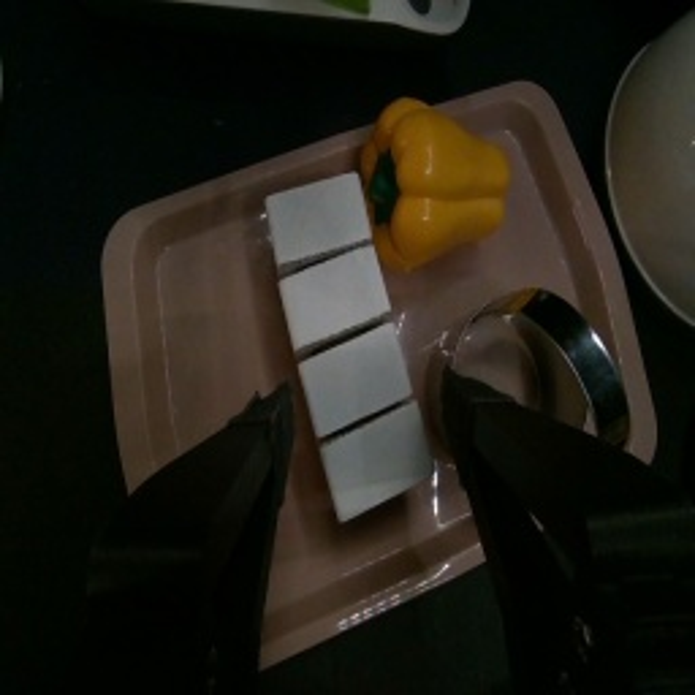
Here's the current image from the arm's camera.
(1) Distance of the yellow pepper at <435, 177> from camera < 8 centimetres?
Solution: No
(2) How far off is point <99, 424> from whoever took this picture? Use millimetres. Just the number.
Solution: 176
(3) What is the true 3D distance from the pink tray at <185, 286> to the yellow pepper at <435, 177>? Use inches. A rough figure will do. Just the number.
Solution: 4
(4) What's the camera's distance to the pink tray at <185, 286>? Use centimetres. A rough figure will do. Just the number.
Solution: 19
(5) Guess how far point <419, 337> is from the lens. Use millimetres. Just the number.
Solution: 190
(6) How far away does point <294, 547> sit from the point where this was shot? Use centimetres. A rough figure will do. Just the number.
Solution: 17
